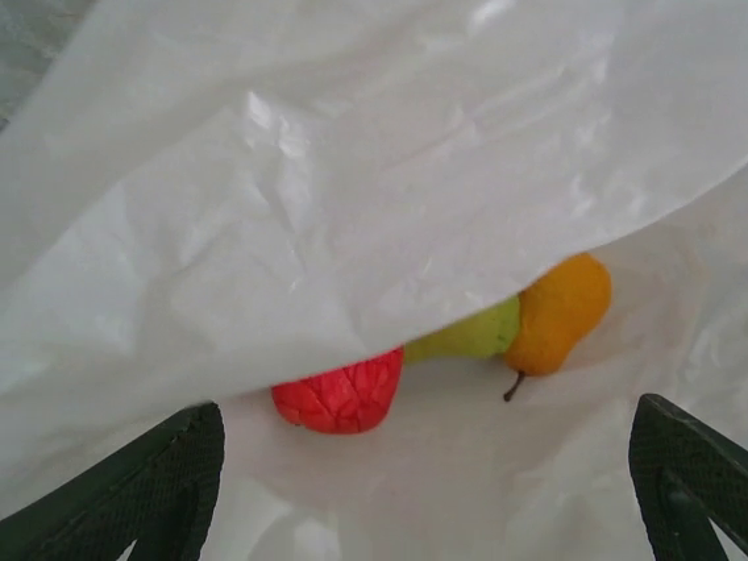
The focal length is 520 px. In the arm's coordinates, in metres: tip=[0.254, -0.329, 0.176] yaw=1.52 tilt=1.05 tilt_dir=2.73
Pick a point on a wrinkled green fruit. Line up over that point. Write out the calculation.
Wrinkled green fruit: at (481, 336)
Going straight down, the gripper lands at: (226, 473)
Gap right in the image: about 0.104 m
Gap up in the image: about 0.064 m
Image right, in the arm's axes = (cos(yaw), sin(yaw)) = (cos(1.52), sin(1.52)) = (0.051, 0.999)
Image up, in the arm's axes = (-sin(yaw), cos(yaw)) = (-0.999, 0.051)
Move = gap right * image right + gap up * image up = 0.104 * (0.051, 0.999) + 0.064 * (-0.999, 0.051) = (-0.059, 0.107) m
New position = tip + move = (0.254, -0.329) + (-0.059, 0.107) = (0.195, -0.222) m
Distance to move = sqrt((-0.059)^2 + 0.107^2) = 0.122 m
Already lined up (within 0.02 m)? 0.122 >= 0.02, so no
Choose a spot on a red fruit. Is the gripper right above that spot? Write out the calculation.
Red fruit: at (347, 399)
Going straight down, the gripper lands at: (226, 473)
Gap right in the image: about 0.032 m
Gap up in the image: about 0.027 m
Image right, in the arm's axes = (cos(yaw), sin(yaw)) = (cos(1.52), sin(1.52)) = (0.051, 0.999)
Image up, in the arm's axes = (-sin(yaw), cos(yaw)) = (-0.999, 0.051)
Move = gap right * image right + gap up * image up = 0.032 * (0.051, 0.999) + 0.027 * (-0.999, 0.051) = (-0.025, 0.033) m
New position = tip + move = (0.254, -0.329) + (-0.025, 0.033) = (0.229, -0.296) m
Distance to move = sqrt((-0.025)^2 + 0.033^2) = 0.041 m
Lined up (within 0.02 m)? 0.041 >= 0.02, so no
